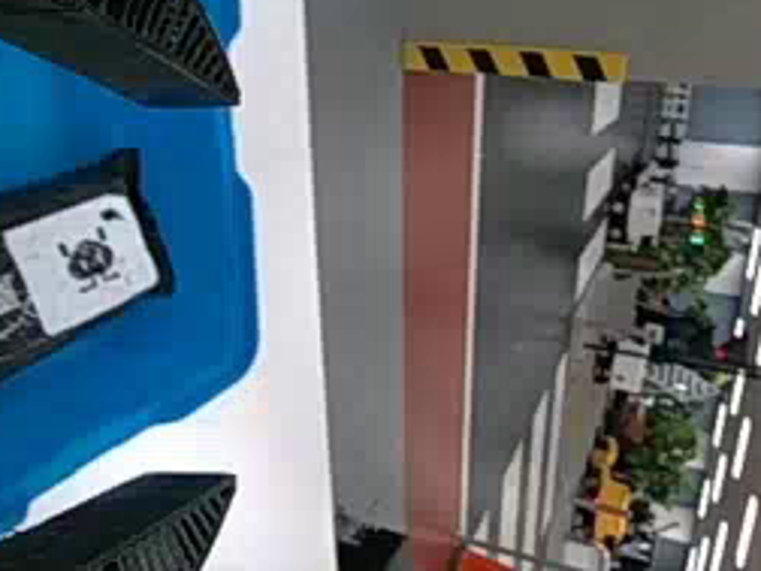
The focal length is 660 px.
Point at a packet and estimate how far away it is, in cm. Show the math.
Pixel: (52, 273)
Edges: (12, 194), (64, 345)
Size in the image = √((64 − 12)² + (345 − 194)²) = 160 px
True size ≈ 7.8 cm
Distance from the camera = focal length × true size ÷ size in the image = 660 × 7.8 ÷ 160 = 32.2 cm
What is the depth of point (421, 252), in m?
3.00
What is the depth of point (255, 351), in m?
0.41
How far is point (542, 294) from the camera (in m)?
5.59
